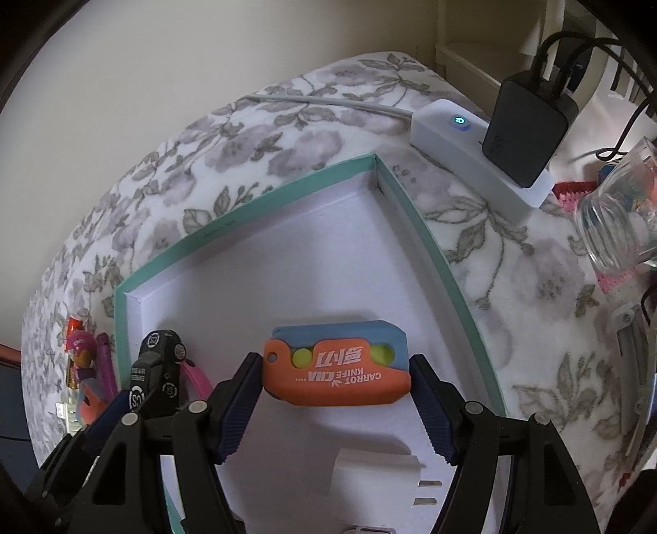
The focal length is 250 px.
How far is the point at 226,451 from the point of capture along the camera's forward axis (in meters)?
0.065

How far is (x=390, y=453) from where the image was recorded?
116 mm

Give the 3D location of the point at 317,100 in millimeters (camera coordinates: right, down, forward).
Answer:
(-16, -199, 211)

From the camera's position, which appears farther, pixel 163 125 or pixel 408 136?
pixel 163 125

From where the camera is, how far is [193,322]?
0.161 m

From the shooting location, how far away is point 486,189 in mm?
143

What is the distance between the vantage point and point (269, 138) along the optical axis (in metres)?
0.204

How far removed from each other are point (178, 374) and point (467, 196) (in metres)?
0.228

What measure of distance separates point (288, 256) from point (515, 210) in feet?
0.514

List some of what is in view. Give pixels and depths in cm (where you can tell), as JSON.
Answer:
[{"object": "white power strip", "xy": [481, 156], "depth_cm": 13.0}, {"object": "black charger", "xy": [530, 132]}, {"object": "orange carrot knife toy", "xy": [337, 370], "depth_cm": 10.5}, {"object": "white plug adapter", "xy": [374, 473], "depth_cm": 9.2}]

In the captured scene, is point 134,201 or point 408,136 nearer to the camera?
point 408,136

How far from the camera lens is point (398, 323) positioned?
0.448 ft

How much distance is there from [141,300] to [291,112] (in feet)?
0.766

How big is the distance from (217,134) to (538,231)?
0.325 metres

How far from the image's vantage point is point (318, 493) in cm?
11.4

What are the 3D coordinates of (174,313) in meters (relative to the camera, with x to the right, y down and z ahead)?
(-0.122, 0.018, 0.167)

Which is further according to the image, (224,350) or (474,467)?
(224,350)

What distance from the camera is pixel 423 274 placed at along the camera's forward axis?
14.2 cm
